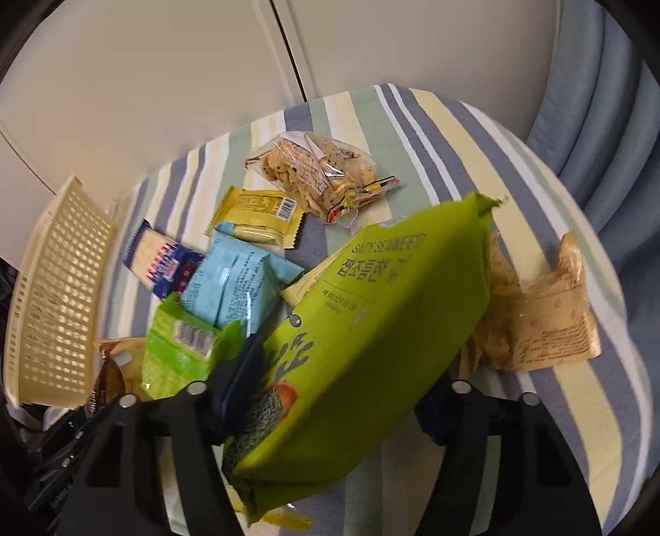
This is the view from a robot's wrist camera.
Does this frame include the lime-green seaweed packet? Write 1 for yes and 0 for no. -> 1
